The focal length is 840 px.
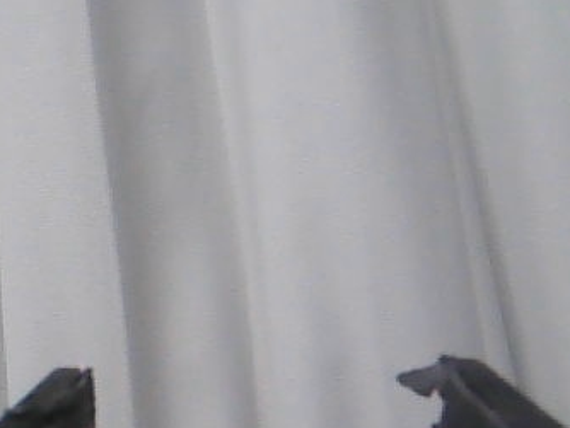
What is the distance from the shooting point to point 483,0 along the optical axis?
0.628 meters

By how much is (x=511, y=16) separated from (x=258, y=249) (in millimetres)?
251

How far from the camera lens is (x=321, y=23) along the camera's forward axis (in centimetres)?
60.3

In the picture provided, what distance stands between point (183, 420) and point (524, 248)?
28.7cm

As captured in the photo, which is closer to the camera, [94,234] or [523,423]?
[523,423]

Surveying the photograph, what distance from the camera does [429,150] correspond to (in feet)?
2.021

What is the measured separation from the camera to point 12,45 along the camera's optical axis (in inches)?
23.02

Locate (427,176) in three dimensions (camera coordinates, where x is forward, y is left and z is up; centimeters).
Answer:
(61.5, -10.3, 2.7)

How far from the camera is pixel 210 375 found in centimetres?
62.5

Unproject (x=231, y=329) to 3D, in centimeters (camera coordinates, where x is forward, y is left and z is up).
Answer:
(62.9, 4.0, -8.7)

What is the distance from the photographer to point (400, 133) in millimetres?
609

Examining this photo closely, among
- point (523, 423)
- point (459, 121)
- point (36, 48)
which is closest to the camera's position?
point (523, 423)

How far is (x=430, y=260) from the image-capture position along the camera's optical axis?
0.616 metres

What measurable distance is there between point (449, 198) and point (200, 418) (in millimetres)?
246

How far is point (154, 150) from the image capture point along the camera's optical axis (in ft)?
2.023

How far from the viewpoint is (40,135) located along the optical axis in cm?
58.7

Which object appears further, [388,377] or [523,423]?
[388,377]

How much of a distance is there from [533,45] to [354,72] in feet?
0.439

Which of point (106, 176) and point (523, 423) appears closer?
point (523, 423)

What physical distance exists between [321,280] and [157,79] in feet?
0.627

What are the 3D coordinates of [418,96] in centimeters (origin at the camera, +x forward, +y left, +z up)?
(61.4, -9.7, 8.5)

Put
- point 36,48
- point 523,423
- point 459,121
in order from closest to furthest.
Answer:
point 523,423, point 36,48, point 459,121

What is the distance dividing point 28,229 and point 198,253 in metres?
0.124
